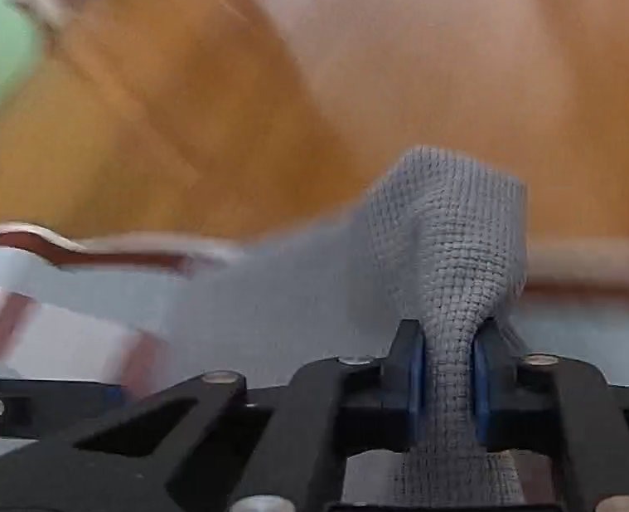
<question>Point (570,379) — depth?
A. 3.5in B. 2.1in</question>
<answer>A. 3.5in</answer>
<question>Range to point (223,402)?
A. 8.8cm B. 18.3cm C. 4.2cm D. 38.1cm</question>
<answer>A. 8.8cm</answer>
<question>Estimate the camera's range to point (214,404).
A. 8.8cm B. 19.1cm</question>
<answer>A. 8.8cm</answer>
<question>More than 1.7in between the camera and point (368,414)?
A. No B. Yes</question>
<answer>B. Yes</answer>
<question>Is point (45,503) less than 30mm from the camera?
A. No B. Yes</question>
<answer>A. No</answer>
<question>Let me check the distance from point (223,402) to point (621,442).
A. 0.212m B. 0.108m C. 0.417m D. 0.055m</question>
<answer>D. 0.055m</answer>
